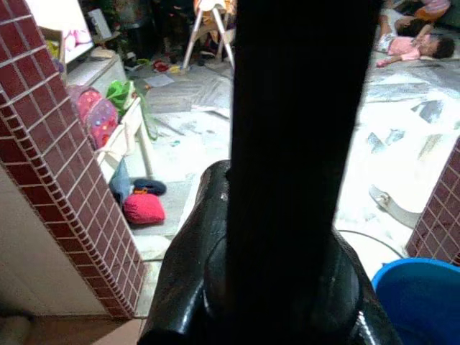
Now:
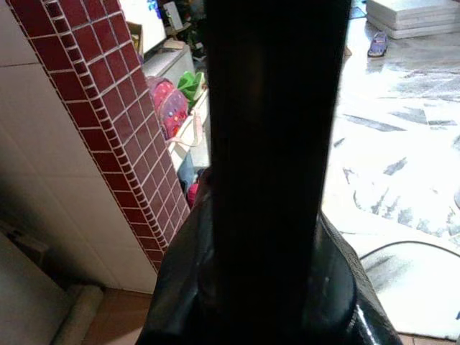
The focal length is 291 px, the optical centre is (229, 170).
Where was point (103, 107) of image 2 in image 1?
[15, 115]
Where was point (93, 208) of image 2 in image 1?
[10, 227]
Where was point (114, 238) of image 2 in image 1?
[39, 257]
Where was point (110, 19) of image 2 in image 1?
[18, 22]
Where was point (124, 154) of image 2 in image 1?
[44, 165]
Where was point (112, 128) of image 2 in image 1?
[27, 137]
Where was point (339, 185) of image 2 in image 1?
hidden
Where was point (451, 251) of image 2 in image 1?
[367, 235]
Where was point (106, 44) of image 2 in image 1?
[15, 49]
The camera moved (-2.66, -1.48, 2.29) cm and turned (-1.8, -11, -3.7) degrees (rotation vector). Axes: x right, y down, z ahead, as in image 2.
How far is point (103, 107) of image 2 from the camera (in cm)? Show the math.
Match in image 1: (15, 115)
Lens distortion: small
Corrected for the turn = (15, 115) rotated by (1.8, 11, 3.7) degrees = (94, 101)
Parallax in x = 94 - 103 = -9 px, too small to triangulate
Estimated depth ~ 50.4 cm
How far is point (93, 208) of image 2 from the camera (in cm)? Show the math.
Match in image 1: (10, 227)
Lens distortion: small
Corrected for the turn = (10, 227) rotated by (1.8, 11, 3.7) degrees = (86, 201)
Parallax in x = 86 - 93 = -7 px, too small to triangulate
Estimated depth ~ 68.6 cm
